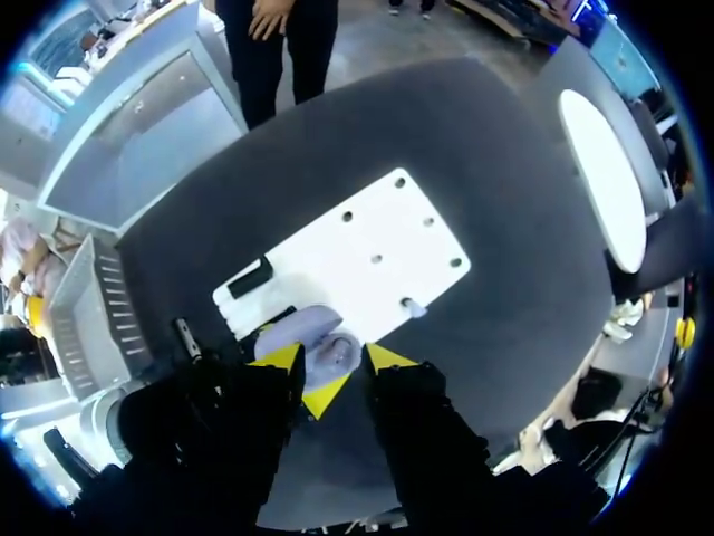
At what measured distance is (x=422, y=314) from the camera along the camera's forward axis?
0.244 meters

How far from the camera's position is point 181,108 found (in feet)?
3.598

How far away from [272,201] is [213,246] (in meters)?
0.099

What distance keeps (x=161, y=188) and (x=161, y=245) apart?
1145 mm

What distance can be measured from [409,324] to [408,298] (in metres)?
0.032

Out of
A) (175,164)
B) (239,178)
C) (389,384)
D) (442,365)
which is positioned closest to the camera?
(389,384)

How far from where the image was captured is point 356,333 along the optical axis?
26.1 centimetres

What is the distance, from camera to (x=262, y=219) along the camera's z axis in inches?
11.11

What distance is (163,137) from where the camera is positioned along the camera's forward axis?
3.489 ft

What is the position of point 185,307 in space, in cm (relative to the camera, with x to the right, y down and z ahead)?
(-21.9, 6.4, 27.0)

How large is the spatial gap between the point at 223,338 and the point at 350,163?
0.920 ft

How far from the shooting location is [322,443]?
0.808 ft

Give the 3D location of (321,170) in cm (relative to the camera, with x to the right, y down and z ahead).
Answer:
(-2.9, -11.7, 28.9)

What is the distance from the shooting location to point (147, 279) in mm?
275

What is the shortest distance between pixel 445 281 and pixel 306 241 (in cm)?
17.3

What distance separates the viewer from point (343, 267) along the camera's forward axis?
0.885ft

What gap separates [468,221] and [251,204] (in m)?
0.283

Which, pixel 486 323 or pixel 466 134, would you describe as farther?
pixel 466 134

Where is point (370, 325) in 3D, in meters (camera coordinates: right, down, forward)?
(0.030, 0.073, 0.262)

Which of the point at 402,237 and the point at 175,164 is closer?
the point at 402,237

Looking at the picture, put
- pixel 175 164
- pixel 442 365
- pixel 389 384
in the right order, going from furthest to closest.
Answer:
pixel 175 164 → pixel 442 365 → pixel 389 384

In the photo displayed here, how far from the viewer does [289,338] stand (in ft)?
0.354
